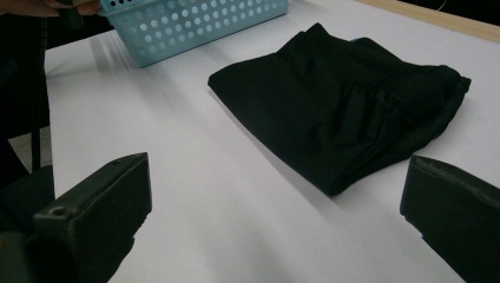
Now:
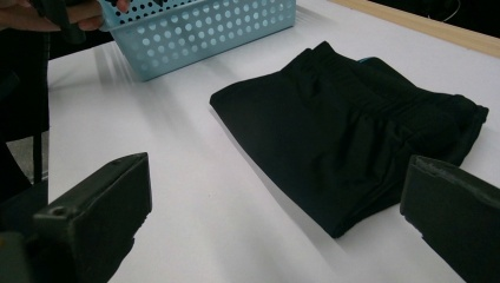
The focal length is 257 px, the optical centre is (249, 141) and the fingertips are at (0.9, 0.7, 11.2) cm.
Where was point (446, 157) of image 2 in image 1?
[432, 121]
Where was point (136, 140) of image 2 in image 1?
[136, 122]
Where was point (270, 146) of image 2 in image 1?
[268, 119]
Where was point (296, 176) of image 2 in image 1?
[293, 144]
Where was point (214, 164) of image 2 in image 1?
[214, 139]
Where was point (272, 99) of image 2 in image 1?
[269, 78]
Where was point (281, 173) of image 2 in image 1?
[279, 143]
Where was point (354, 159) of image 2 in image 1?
[347, 126]
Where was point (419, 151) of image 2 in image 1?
[408, 115]
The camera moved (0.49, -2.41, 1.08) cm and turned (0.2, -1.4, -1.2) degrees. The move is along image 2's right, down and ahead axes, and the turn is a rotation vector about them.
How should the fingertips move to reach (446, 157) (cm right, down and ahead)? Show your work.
In image 1: (432, 121)
Lens distortion: small
With the camera's turn undone = (432, 121) rotated by (-0.2, 1.4, 1.2) degrees = (442, 126)
Disparity in y = 126 - 157 = -31 px
Pixels from centre = 126 - 141 = -15 px
Depth = (focal length × move down - pixels from centre × move ahead) / disparity = (257 × (-2.41) - (-15) × 1.08) / (-31) = (-619.37 - (-16.2)) / (-31) = -603.17 / (-31) = 19.5 cm
Right of the camera ≈ 15.1 cm
Down from the camera ≈ 1.2 cm
Offset = (right, down, depth) - fingertips = (15.1, 1.2, 19.5) - (0.9, 0.7, 11.2) = (14.2, 0.5, 8.3) cm
Between the fingers? no
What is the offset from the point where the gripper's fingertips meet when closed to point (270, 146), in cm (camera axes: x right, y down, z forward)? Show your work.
In image 1: (268, 119)
Lens distortion: small
With the camera's turn undone = (268, 119) rotated by (-0.2, 1.4, 1.2) degrees = (275, 120)
Disparity in y = 120 - 146 = -26 px
Pixels from centre = 120 - 141 = -21 px
Depth = (focal length × move down - pixels from centre × move ahead) / disparity = (257 × (-2.41) - (-21) × 1.08) / (-26) = (-619.37 - (-22.68)) / (-26) = -596.69 / (-26) = 22.9 cm
Right of the camera = (x - centre x) × depth / focal length = (270 - 249) × 22.9 / 257 = 1.9 cm
Down from the camera = (y - centre y) × depth / focal length = (146 - 141) × 22.9 / 257 = 0.4 cm
Offset = (right, down, depth) - fingertips = (1.9, 0.4, 22.9) - (0.9, 0.7, 11.2) = (1.0, -0.3, 11.7) cm
Between the fingers? no
